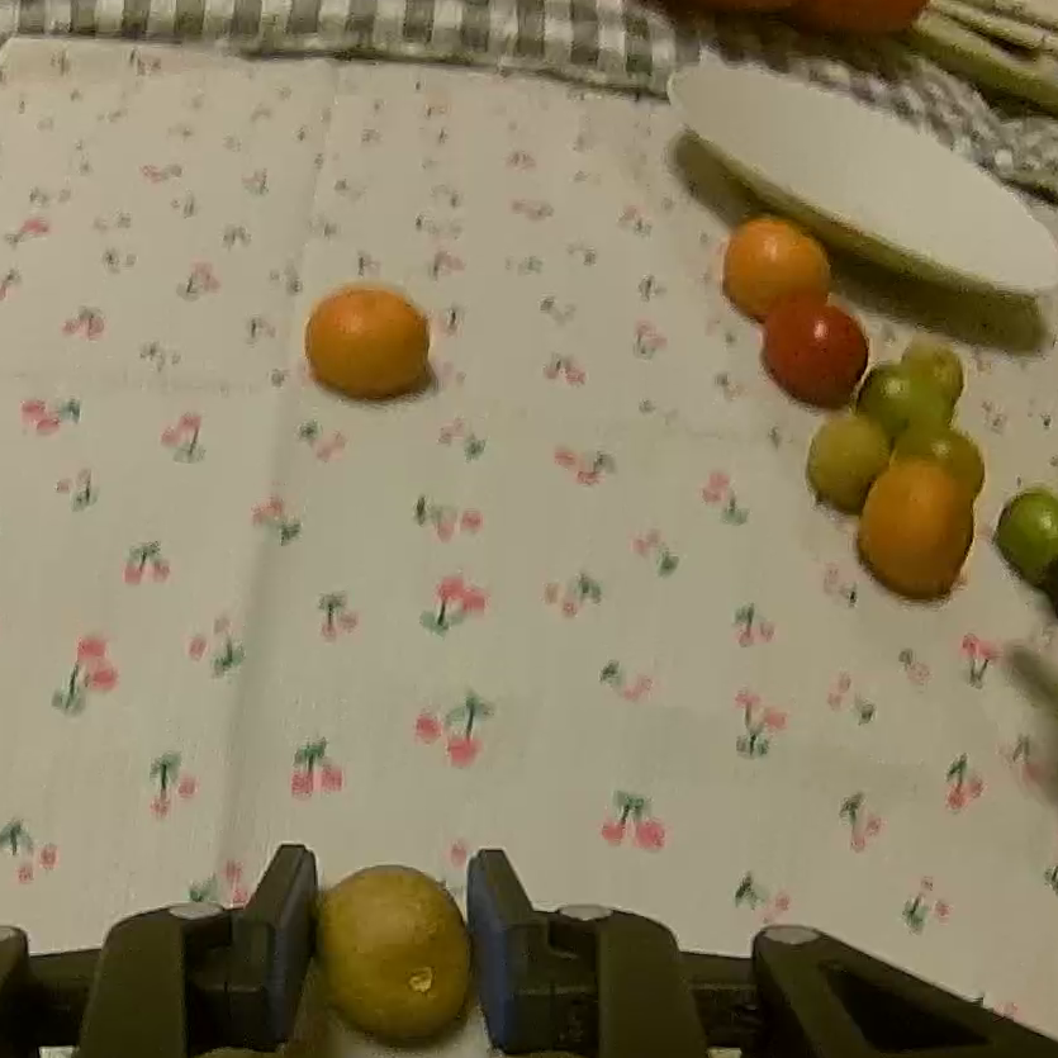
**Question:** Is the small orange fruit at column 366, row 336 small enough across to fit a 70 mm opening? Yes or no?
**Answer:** yes

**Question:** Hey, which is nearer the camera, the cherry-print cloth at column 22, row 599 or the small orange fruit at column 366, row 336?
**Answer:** the cherry-print cloth

